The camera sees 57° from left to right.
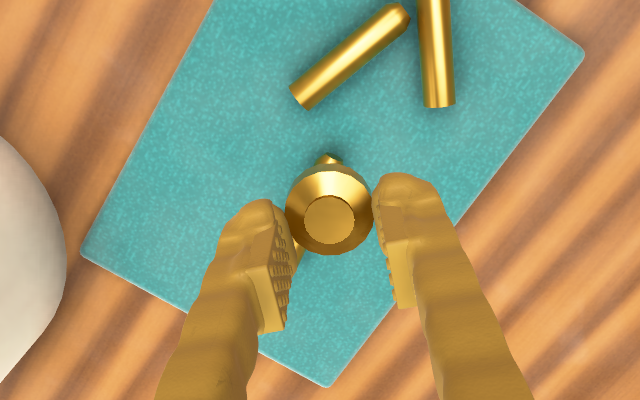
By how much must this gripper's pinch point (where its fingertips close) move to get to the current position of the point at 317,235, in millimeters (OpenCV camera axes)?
(-5, 1, -7)

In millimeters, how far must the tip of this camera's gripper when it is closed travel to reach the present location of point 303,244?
10

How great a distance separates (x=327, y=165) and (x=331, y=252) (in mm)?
25

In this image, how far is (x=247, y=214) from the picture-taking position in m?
0.164

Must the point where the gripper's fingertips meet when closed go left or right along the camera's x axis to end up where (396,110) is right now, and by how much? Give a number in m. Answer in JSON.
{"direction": "right", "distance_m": 0.035}

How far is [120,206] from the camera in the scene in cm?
32.2

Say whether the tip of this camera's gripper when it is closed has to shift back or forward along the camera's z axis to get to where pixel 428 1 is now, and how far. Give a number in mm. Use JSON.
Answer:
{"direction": "forward", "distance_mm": 96}

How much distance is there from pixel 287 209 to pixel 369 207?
0.023 m

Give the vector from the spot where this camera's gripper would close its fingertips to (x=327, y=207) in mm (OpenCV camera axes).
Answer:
(-2, -7, -10)

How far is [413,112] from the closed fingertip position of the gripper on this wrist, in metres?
0.146

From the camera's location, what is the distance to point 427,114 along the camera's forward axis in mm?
302

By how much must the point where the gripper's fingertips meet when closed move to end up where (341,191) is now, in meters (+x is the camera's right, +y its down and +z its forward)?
(0.002, -0.011, -0.009)

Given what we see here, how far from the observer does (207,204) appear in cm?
32.1

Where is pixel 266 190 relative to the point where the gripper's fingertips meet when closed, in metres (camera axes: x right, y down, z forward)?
(-0.033, -0.014, 0.144)

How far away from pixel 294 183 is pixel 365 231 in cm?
2.5

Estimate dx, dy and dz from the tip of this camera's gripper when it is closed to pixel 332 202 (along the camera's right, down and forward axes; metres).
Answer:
(-0.001, -0.008, -0.010)

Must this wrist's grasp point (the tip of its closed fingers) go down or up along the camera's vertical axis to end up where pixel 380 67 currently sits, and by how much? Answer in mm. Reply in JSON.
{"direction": "up", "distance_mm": 75}

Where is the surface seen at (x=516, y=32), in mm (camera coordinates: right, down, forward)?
(95, -81, 287)

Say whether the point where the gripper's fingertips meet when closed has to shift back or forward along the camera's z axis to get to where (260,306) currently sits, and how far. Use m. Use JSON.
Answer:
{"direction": "back", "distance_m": 0.032}

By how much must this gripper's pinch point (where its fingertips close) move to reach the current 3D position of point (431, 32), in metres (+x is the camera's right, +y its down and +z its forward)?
(0.048, -0.086, 0.100)
